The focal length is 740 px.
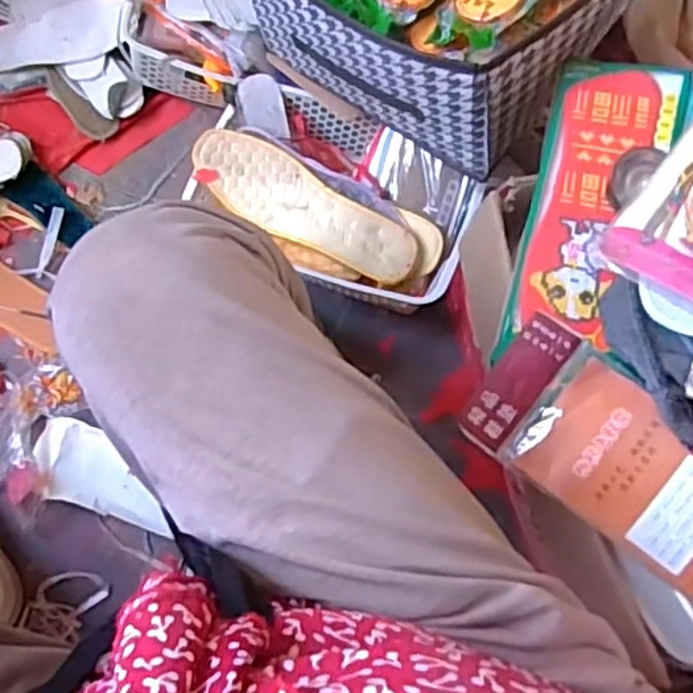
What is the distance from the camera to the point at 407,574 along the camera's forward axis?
1.220ft

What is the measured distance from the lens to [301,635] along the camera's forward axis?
0.308 metres

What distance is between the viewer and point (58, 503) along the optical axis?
30.18 inches

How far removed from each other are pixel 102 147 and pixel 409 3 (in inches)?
18.34

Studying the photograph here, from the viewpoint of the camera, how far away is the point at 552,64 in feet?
1.991

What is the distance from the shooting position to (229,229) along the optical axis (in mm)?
412

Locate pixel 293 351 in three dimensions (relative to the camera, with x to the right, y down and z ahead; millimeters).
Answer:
(-27, 1, 377)

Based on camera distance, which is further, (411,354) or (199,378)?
(411,354)

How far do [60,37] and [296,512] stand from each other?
0.742 m

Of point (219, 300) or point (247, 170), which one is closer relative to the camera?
point (219, 300)

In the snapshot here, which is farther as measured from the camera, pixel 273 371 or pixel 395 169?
pixel 395 169

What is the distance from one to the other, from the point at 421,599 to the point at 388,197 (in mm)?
528

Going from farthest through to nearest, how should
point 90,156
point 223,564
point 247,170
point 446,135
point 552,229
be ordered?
point 90,156
point 247,170
point 446,135
point 552,229
point 223,564

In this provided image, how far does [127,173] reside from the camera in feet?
2.887

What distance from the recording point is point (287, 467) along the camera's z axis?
365mm

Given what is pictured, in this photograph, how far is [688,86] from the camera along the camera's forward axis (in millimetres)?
600

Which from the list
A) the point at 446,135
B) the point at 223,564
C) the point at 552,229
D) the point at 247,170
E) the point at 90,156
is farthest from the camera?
the point at 90,156

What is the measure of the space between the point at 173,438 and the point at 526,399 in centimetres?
28.3

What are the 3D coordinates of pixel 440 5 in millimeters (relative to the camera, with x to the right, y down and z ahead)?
(78, -282, 590)

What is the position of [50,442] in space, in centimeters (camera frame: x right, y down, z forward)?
(-31.6, 10.1, 78.7)

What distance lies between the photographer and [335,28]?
0.600m

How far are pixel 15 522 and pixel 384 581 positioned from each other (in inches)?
21.56

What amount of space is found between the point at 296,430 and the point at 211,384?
4.7 centimetres
